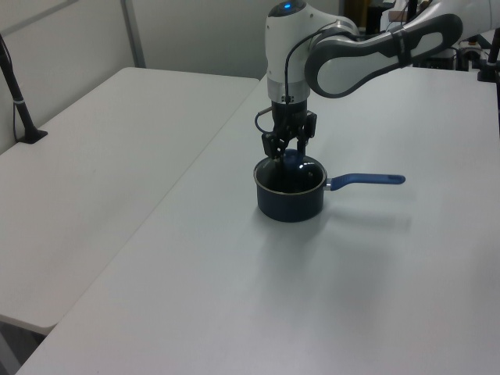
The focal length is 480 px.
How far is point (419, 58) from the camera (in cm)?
79.3
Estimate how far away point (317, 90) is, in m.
0.84
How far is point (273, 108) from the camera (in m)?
0.98
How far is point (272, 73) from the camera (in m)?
0.92
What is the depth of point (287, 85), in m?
0.92
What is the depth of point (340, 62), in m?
0.79
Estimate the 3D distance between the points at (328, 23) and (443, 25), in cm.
19.7
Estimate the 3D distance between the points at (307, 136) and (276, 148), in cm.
8.2
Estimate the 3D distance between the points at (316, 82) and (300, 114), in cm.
16.0
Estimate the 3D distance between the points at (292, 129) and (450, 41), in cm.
35.8
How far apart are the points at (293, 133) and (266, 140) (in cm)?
6.9
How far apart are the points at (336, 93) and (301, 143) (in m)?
0.27
